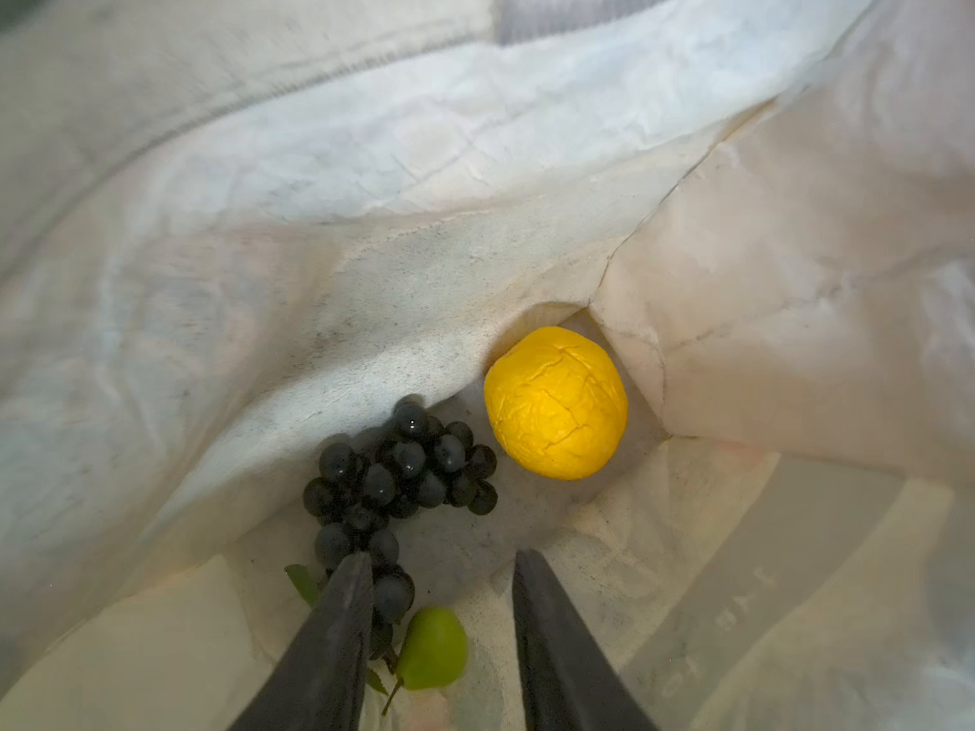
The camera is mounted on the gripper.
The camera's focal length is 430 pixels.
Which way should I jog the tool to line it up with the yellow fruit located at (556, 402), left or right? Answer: right
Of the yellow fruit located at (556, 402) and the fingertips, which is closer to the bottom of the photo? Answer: the fingertips
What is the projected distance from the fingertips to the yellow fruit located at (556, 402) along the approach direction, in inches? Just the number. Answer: 4.1
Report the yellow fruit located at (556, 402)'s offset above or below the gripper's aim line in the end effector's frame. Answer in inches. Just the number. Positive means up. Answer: -1.1
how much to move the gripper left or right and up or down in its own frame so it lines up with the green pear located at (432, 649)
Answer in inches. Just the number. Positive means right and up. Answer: [-0.1, -5.5]
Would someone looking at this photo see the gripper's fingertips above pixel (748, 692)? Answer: yes
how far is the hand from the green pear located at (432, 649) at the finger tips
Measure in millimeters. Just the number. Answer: 154
